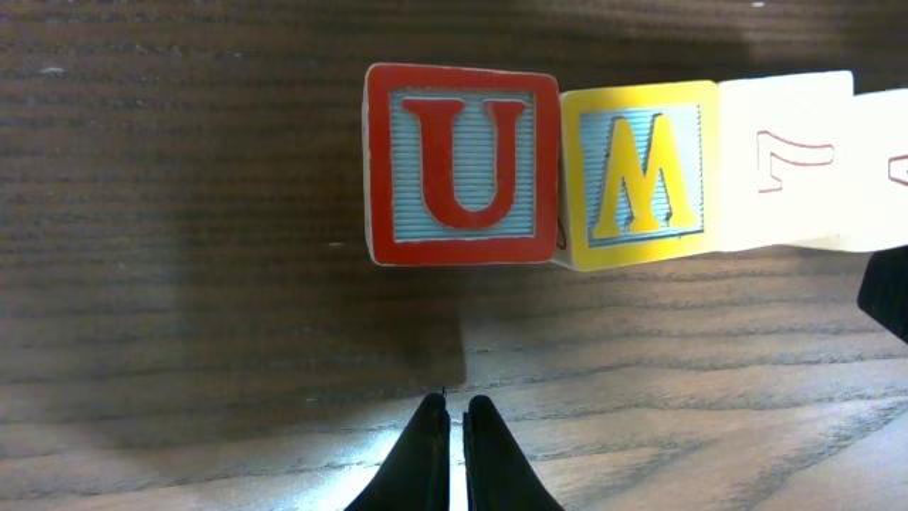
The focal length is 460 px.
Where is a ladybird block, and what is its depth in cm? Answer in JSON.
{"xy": [458, 122], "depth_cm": 7.2}
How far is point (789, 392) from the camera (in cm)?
13.2
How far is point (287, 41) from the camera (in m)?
0.091
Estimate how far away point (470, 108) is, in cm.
7.2
